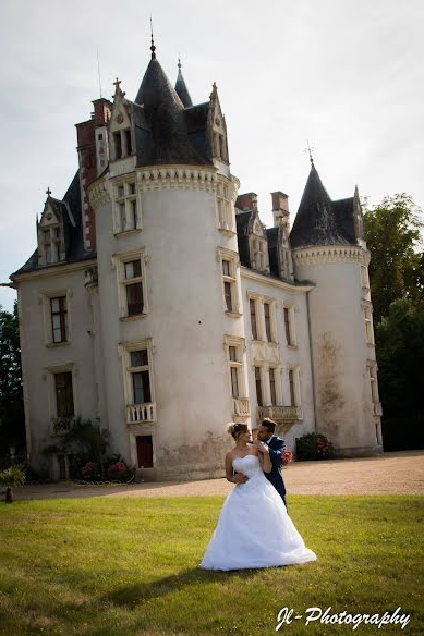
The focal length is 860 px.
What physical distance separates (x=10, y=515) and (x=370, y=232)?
4236cm

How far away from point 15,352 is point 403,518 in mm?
32674

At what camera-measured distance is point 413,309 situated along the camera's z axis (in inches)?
1960

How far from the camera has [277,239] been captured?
39.7m

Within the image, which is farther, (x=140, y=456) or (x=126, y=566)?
(x=140, y=456)

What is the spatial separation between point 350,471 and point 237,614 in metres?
18.9

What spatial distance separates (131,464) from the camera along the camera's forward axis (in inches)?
1160

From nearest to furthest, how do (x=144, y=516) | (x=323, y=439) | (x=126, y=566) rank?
(x=126, y=566) < (x=144, y=516) < (x=323, y=439)

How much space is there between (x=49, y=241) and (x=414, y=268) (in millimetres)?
27814

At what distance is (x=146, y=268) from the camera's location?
29801 millimetres

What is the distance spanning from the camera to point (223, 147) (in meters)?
31.8

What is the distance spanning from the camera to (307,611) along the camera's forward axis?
859 centimetres

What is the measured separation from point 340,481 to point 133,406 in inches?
363

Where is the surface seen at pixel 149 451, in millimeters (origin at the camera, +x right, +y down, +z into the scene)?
(-2121, 4558, 29379)

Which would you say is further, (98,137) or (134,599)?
(98,137)

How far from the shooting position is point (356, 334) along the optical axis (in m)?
40.6

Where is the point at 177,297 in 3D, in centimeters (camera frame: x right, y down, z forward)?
(-120, -70, 2967)

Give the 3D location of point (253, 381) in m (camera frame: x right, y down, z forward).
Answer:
(1.70, 2.61, 35.22)

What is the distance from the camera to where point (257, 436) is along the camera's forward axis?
1113 cm

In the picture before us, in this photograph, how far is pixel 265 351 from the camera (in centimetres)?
3675

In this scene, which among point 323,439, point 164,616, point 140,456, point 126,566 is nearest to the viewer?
point 164,616

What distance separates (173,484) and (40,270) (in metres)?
12.0

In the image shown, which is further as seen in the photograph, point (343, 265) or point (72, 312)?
point (343, 265)
